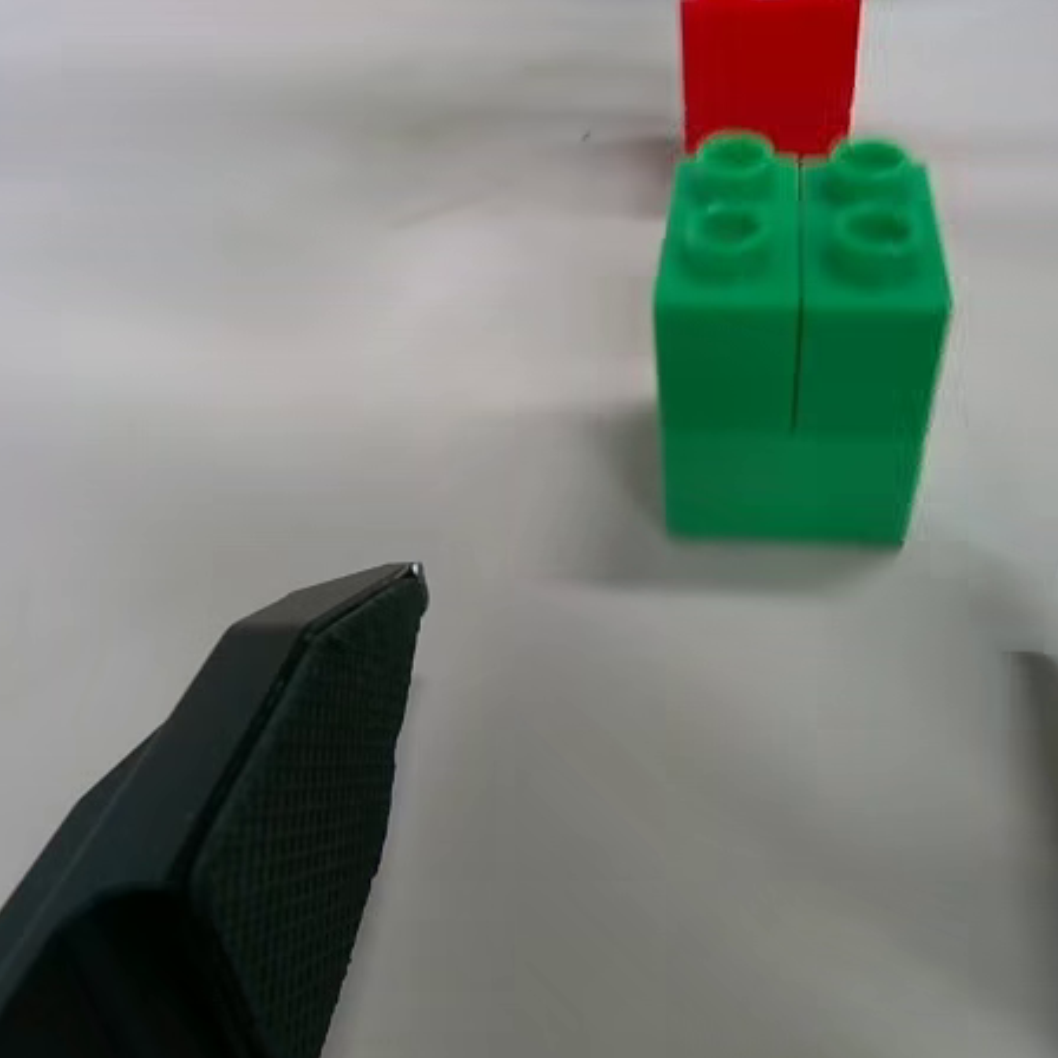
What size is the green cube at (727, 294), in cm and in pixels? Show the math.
Actual size ≈ 3.6 cm
Edge pixels: (727, 135), (727, 428)
Size in the image = 428 - 135 = 293 px
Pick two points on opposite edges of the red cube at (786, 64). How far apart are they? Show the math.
Actual size ≈ 3.1 cm
Edge pixels: (683, 64), (856, 64)
Size in the image = 856 - 683 = 173 px
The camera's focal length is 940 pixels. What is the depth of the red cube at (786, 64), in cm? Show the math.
Distance from the camera = focal length · actual size / size in the image = 940 · 3.1 / 173 = 16.8 cm
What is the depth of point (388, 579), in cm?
9.1
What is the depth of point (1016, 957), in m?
0.084
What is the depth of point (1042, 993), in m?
0.082
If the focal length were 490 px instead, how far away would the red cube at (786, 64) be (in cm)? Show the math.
Distance from the camera = focal length · actual size / size in the image = 490 · 3.1 / 173 = 8.8 cm
